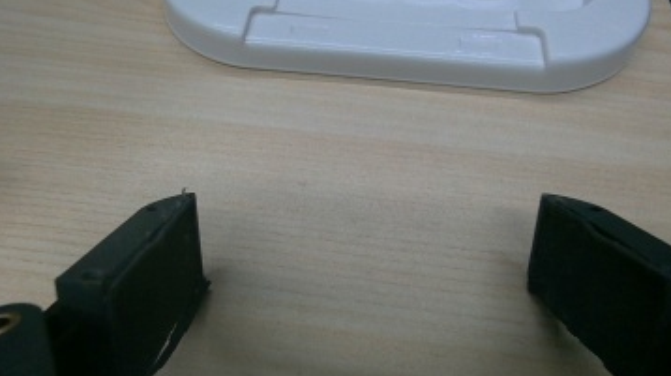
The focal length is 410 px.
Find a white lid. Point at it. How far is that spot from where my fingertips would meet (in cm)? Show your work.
Where the fingertips would meet: pixel (361, 210), depth ≈ 11.2 cm
White lid: pixel (499, 25), depth ≈ 13.1 cm
Ahead = object depth − fingertip depth = 13.1 − 11.2 = 1.9 cm
Right of the fingertips ≈ 4.6 cm
Down from the fingertips ≈ -5.9 cm
Straight-line distance = √(ahead² + right² + down²) = √(1.9² + 4.6² + (-5.9)²) = 7.7 cm
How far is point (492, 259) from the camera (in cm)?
10.3
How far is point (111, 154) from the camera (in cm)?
11.9
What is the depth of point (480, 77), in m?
0.126
